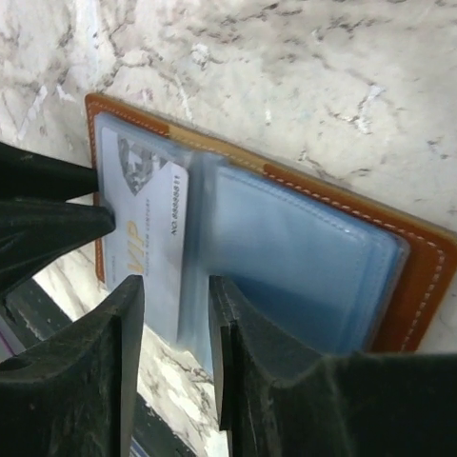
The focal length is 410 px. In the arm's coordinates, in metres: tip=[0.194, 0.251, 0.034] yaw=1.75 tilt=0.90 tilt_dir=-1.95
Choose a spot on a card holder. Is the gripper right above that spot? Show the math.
Card holder: pixel (435, 247)
Spot straight below the gripper: (203, 269)
Error right in the picture ≈ 0.073 m
Error up in the picture ≈ 0.034 m
Picture right, in the arm's axes = (cos(yaw), sin(yaw)) = (cos(1.75), sin(1.75)) = (-0.178, 0.984)
Picture up, in the arm's axes = (-sin(yaw), cos(yaw)) = (-0.984, -0.178)
Move = error right * picture right + error up * picture up = 0.073 * (-0.178, 0.984) + 0.034 * (-0.984, -0.178) = (-0.046, 0.066) m
Goal = tip + move = (0.194, 0.251) + (-0.046, 0.066) = (0.148, 0.317) m
Length of the move = sqrt((-0.046)^2 + 0.066^2) = 0.080 m
Lined up (within 0.02 m)? 0.080 >= 0.02, so no
